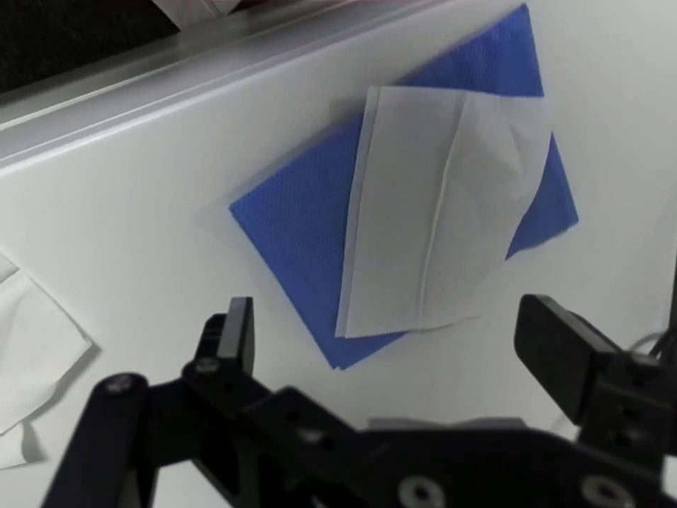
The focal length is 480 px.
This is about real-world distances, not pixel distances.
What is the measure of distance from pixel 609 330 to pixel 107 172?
0.53 meters

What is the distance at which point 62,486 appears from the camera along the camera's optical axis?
0.07 m

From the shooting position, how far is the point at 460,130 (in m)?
0.36

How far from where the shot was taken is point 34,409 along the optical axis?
1.062 feet

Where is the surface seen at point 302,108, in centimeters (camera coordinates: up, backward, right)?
(9.5, -31.5, -2.4)

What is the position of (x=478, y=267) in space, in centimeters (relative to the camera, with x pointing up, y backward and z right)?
(-1.1, -43.3, 12.0)

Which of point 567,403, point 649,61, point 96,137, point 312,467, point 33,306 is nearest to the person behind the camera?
point 312,467

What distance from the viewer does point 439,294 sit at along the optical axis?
0.43 metres

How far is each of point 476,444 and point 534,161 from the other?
1.141ft

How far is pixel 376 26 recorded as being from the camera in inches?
12.42

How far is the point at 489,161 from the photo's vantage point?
378 millimetres

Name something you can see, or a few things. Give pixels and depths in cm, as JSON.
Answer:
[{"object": "creased white rectangular paper sheet", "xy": [393, 211], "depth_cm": 36.8}]

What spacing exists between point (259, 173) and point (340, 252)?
3.44 inches

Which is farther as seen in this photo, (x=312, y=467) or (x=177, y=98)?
(x=177, y=98)

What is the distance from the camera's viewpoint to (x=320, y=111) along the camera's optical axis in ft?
1.05

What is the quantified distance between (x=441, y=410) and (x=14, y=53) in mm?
1056

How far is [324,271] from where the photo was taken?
0.37m

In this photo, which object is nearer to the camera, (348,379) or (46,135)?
(46,135)
